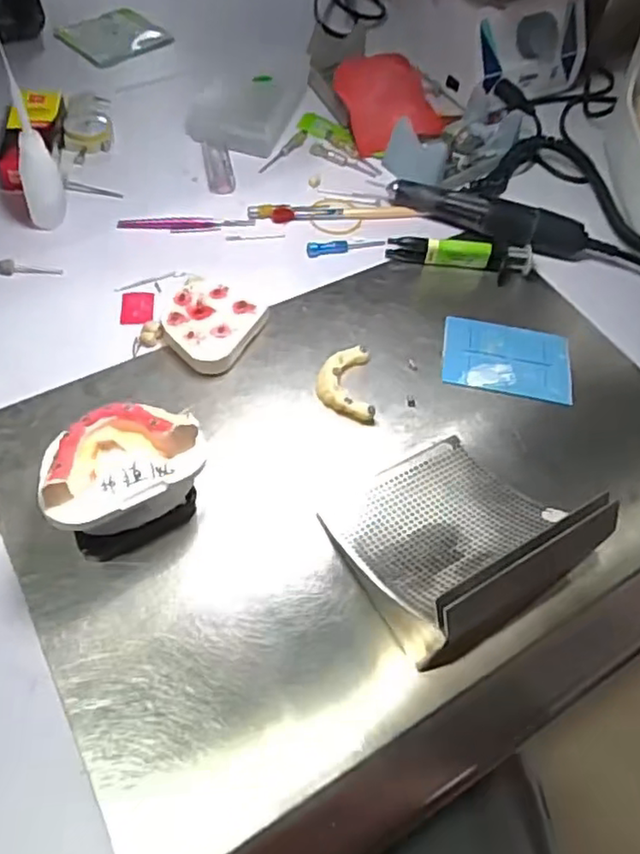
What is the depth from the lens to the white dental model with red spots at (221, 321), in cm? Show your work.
Opposite edges: (239, 291), (184, 362)
True size across the line of sight ≈ 5.8 cm
Size in pixels = √((239 − 184)² + (362 − 291)²) = 90 px
Focal length ≈ 640 px
Distance from the camera = focal length × true size ÷ size in pixels = 640 × 5.8 ÷ 90 = 41.2 cm
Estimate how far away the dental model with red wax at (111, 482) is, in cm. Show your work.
Opposite edges: (40, 464), (205, 464)
True size across the line of sight ≈ 8.5 cm
Size in pixels = 205 − 40 = 165 px
Distance from the camera = focal length × true size ÷ size in pixels = 640 × 8.5 ÷ 165 = 33.0 cm
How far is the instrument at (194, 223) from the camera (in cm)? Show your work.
Opposite edges: (116, 224), (254, 224)
True size across the line of sight ≈ 10.2 cm
Size in pixels = 254 − 116 = 138 px
Distance from the camera = focal length × true size ÷ size in pixels = 640 × 10.2 ÷ 138 = 47.3 cm
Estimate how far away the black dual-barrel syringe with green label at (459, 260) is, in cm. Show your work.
Opposite edges: (385, 249), (532, 269)
True size across the line of sight ≈ 10.7 cm
Size in pixels = √((532 − 385)² + (269 − 249)²) = 148 px
Distance from the camera = focal length × true size ÷ size in pixels = 640 × 10.7 ÷ 148 = 46.3 cm
